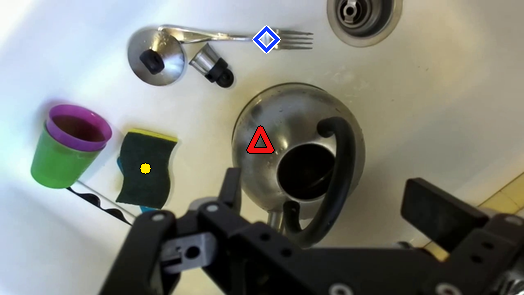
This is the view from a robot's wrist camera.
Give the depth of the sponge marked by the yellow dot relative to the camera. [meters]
0.449 m.
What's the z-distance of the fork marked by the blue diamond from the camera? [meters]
0.422 m.
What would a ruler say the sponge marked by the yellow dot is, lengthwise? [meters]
0.118 m.
